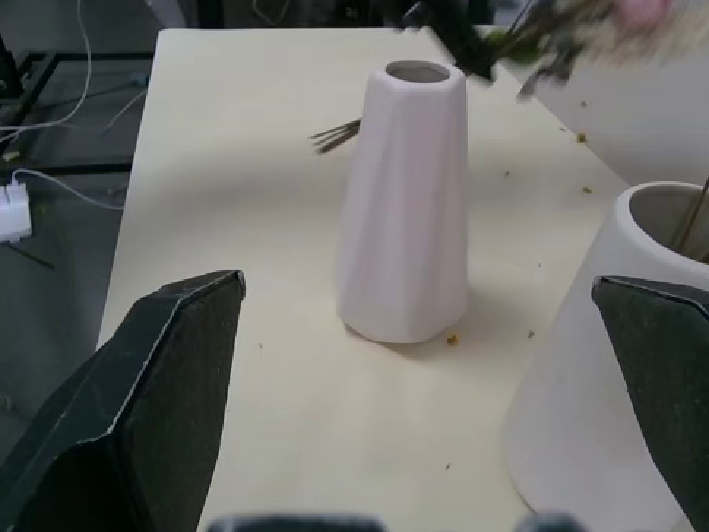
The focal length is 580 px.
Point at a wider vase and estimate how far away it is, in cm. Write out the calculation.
Location: (402, 238)
Edges: (402, 62), (402, 342)
Size in pixels = 342 - 62 = 280 px
True size: about 14.1 cm
Distance = focal length * true size / size in pixels = 580 * 14.1 / 280 = 29.2 cm
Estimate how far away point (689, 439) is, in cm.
7.7
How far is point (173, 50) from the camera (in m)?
0.660
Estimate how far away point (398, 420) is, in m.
0.278
